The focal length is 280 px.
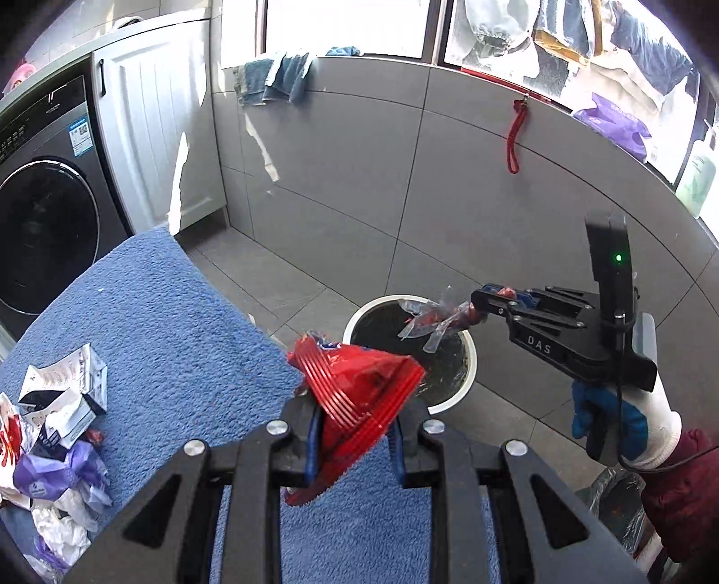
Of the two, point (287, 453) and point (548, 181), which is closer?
point (287, 453)

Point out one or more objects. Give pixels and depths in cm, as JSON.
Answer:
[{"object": "bin", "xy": [449, 404], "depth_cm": 40.5}, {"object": "blue-towelled table", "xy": [170, 323], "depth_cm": 22.2}, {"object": "red snack bag", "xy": [359, 382], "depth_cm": 8.5}]

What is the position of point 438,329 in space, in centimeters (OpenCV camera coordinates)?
(7.7, 2.5, 24.8)

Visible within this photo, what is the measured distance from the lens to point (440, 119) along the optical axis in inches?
14.79

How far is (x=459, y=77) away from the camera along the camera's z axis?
0.993 ft

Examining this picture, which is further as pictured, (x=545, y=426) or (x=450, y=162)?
(x=545, y=426)

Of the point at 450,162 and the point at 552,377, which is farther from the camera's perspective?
the point at 552,377

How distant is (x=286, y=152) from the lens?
0.639 m

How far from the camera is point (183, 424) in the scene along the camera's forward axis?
0.168 meters

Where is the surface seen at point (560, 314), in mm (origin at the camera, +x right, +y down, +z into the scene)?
(180, 10, 194)

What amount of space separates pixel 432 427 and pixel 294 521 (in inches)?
5.38

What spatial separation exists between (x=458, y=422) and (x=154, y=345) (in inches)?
27.49

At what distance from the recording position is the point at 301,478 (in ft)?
0.205

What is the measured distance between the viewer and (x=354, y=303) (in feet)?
2.844

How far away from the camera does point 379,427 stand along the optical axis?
76mm

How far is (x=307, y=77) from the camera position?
0.451 metres

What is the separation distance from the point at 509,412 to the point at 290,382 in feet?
2.394

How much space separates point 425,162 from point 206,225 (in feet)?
3.382
